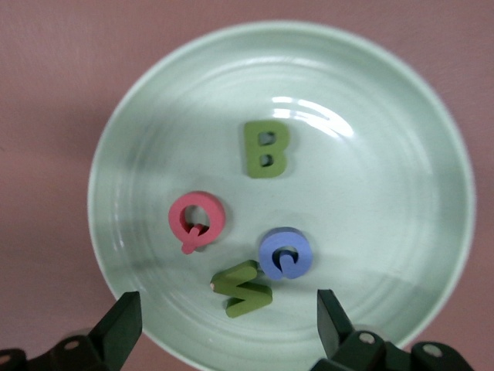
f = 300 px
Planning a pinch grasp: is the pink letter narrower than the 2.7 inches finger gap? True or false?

true

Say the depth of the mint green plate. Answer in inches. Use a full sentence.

The estimated depth of the mint green plate from the camera is 6.5 inches.

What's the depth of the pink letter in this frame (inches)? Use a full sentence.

The depth of the pink letter is 7.0 inches.

